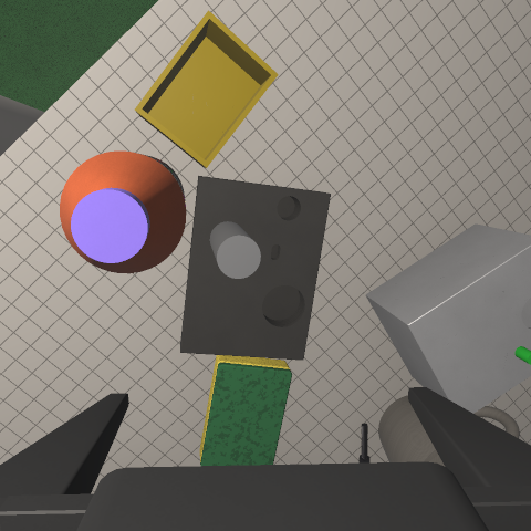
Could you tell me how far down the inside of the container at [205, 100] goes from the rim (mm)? 41
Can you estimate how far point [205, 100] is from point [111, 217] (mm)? 177
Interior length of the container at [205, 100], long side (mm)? 69
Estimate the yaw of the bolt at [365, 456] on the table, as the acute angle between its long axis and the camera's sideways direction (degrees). 87
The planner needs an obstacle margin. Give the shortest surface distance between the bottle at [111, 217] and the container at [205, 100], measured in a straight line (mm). 15
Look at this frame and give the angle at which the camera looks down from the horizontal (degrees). 74
